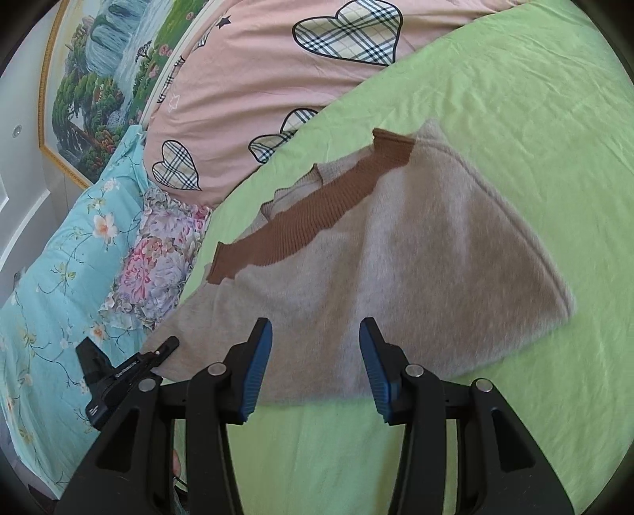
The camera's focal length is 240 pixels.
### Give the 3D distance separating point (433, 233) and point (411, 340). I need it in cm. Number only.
7.1

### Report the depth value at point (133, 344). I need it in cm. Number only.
51.8

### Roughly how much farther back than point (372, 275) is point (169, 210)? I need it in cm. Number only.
52.0

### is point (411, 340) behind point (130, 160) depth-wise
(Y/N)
N

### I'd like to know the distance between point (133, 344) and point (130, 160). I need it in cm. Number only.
63.9

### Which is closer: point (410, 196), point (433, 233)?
point (433, 233)

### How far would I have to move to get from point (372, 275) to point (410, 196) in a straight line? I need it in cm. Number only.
7.0

